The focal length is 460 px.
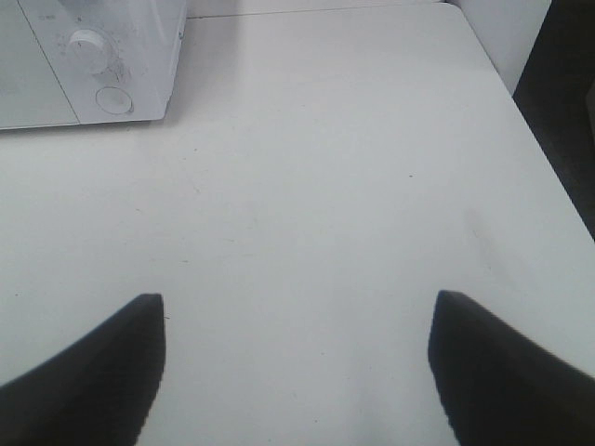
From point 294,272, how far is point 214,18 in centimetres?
44.7

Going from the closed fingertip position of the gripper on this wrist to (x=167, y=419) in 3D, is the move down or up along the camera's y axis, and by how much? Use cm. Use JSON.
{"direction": "down", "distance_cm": 12.3}

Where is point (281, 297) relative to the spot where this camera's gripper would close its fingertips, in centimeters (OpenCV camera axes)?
(-1.4, 4.7, 27.0)

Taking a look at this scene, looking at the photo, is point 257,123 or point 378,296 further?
point 257,123

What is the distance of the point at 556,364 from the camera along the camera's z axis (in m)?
0.083

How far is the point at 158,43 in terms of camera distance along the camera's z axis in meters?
0.502

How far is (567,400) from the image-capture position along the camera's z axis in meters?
0.071

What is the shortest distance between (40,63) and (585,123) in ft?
5.543

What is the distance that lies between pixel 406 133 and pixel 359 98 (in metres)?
0.079

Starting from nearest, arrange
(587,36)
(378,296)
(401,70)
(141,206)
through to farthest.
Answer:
(378,296)
(141,206)
(401,70)
(587,36)

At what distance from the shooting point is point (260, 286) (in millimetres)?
398

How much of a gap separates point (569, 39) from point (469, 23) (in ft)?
5.206

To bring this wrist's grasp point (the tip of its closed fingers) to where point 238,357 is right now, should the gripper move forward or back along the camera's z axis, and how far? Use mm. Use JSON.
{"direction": "forward", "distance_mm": 241}

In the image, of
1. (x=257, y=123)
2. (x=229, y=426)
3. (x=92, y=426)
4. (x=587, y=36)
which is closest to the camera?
(x=92, y=426)

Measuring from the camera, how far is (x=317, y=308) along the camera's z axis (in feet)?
1.258

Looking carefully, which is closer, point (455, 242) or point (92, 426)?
point (92, 426)

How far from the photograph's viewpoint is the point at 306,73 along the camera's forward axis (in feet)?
1.942

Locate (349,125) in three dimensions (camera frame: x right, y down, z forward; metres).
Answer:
(0.059, -0.090, 0.526)

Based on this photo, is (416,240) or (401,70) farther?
(401,70)

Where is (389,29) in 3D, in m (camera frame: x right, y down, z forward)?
(0.128, -0.246, 0.652)

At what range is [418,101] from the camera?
551 mm

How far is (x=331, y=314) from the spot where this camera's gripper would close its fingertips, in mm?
267

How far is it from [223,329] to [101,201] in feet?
0.631

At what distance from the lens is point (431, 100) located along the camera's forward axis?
0.551 m

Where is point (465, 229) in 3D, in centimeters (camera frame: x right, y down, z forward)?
(15.5, 2.2, 43.0)

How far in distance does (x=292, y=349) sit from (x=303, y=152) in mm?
219

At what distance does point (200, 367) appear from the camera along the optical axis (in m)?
0.358
